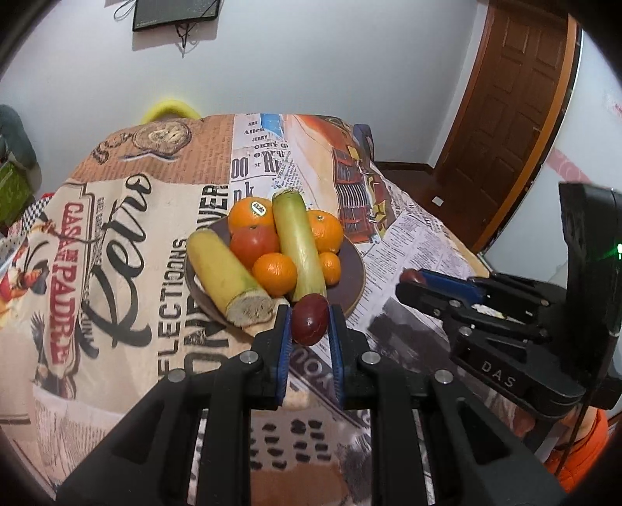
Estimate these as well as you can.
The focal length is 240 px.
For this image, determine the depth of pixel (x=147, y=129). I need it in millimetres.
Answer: 364 millimetres
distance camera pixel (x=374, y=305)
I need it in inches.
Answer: 9.8 inches
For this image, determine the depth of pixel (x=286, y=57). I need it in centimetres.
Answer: 92.8 centimetres
